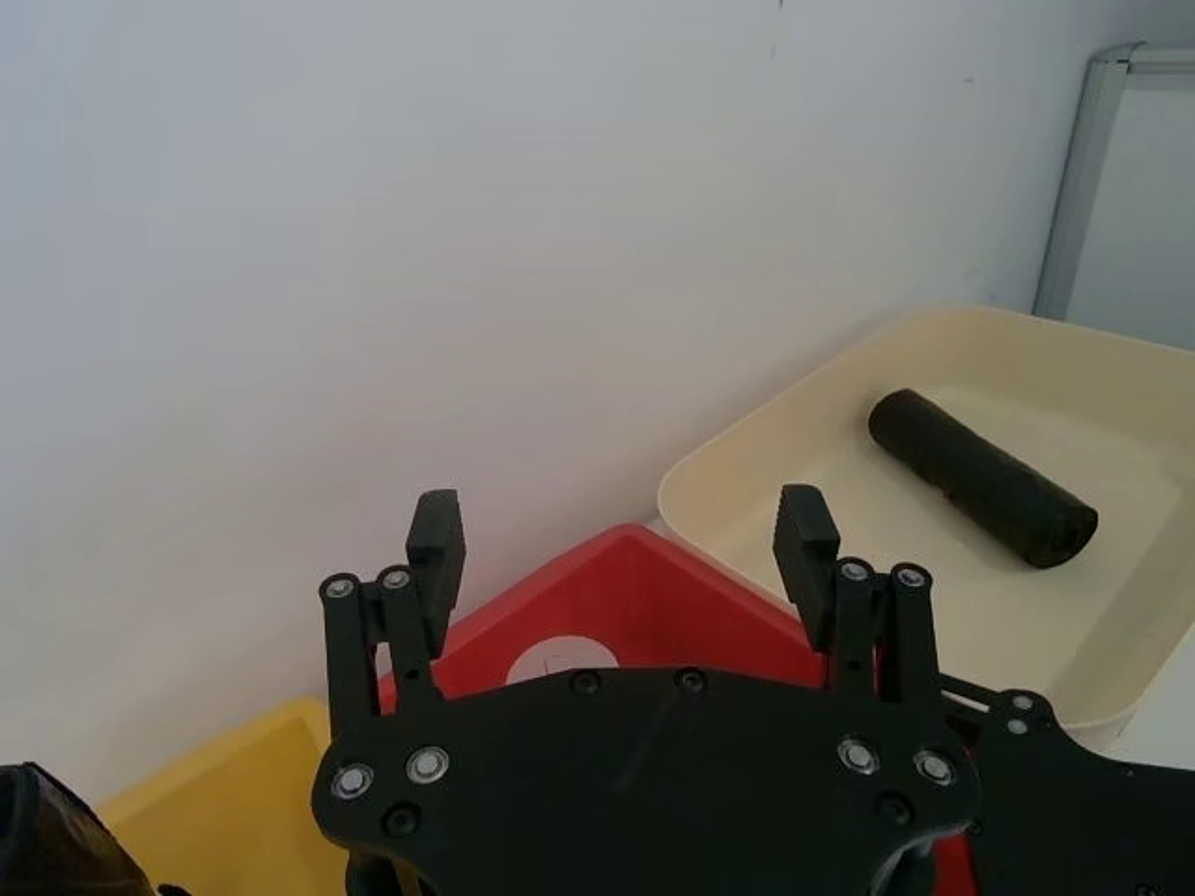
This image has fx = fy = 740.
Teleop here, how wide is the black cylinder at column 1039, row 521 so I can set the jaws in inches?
1.7 inches
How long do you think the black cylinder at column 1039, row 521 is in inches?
6.9 inches
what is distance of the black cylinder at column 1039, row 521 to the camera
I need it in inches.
16.7 inches
